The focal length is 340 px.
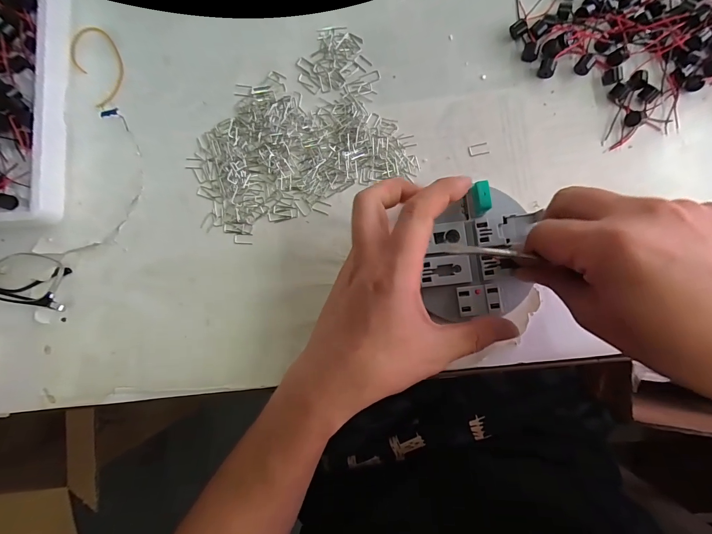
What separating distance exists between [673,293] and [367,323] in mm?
139

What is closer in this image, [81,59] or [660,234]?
[660,234]

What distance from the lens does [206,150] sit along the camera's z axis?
0.946 ft

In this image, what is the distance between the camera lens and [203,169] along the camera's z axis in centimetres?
28.8

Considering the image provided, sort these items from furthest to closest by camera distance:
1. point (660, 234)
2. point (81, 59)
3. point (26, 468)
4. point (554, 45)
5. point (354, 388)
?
1. point (26, 468)
2. point (81, 59)
3. point (554, 45)
4. point (354, 388)
5. point (660, 234)

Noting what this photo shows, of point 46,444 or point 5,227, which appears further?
point 46,444

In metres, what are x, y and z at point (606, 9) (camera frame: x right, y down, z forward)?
(0.196, -0.202, 0.268)

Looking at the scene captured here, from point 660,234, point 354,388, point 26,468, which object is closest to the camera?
point 660,234

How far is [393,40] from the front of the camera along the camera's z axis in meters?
0.287

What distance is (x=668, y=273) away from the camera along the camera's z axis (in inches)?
5.78

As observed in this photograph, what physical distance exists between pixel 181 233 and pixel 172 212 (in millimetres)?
20

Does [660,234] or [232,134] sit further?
[232,134]

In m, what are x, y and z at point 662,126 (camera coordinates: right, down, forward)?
(0.236, -0.109, 0.264)

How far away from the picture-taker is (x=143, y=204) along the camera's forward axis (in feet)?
0.942

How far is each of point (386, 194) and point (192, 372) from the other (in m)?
0.208

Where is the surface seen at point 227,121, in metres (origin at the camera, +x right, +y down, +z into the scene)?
(-0.108, -0.122, 0.288)

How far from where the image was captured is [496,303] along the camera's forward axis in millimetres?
243

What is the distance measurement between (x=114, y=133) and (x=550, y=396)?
496mm

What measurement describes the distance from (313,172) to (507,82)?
0.174 metres

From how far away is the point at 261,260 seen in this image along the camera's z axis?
0.915ft

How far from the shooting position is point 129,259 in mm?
281

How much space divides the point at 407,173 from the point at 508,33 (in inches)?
5.59

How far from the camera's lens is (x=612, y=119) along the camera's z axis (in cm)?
27.0
